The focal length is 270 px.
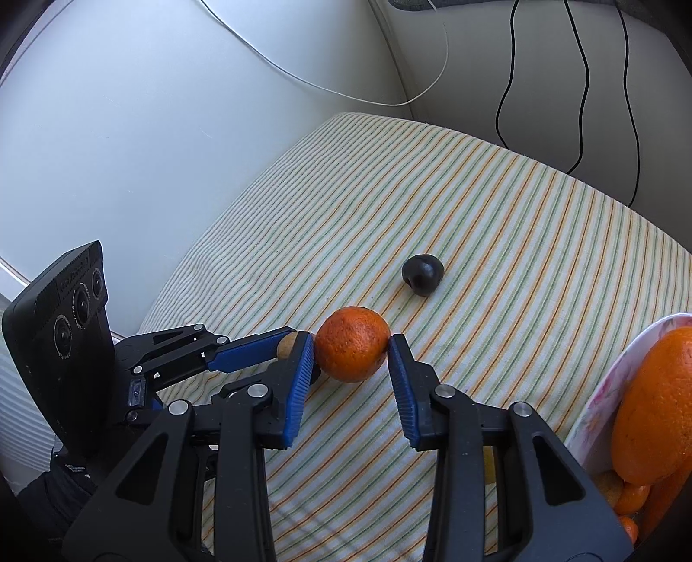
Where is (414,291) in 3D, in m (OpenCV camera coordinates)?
(0.039, 0.011, 0.153)

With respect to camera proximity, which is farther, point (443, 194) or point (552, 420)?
point (443, 194)

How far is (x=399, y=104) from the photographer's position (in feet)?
1.276

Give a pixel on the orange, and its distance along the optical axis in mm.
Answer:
(353, 344), 112 mm

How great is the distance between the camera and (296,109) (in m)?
0.298

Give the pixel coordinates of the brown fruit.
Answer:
[286, 345]

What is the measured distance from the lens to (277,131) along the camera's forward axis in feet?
0.986

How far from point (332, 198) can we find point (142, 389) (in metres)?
0.209

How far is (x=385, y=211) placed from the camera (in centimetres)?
20.0

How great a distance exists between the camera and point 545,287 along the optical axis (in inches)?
4.90

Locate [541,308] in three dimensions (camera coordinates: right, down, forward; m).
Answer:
(0.110, 0.020, 0.120)

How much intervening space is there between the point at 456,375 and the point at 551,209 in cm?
13.1

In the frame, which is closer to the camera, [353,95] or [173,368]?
[173,368]

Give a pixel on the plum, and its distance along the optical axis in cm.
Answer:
(423,275), 14.5 cm

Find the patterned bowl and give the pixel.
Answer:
(606,389)

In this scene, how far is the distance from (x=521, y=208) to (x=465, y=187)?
0.153 ft

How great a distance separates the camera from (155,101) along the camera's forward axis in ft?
0.597

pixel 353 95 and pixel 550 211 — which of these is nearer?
pixel 550 211

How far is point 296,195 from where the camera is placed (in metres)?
0.257

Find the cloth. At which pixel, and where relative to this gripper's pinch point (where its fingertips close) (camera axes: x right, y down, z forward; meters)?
(498,242), offset (0.095, -0.056, 0.021)

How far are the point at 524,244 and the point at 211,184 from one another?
323 millimetres

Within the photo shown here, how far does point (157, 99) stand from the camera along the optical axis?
181 millimetres
